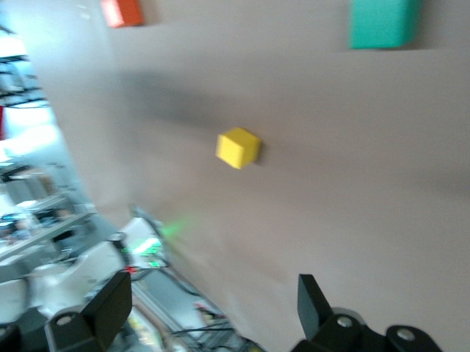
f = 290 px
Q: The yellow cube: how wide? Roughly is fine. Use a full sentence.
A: The breadth of the yellow cube is about 8 cm.
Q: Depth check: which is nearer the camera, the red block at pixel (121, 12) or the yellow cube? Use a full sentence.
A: Looking at the red block at pixel (121, 12) and the yellow cube, what sits nearer the lens is the yellow cube.
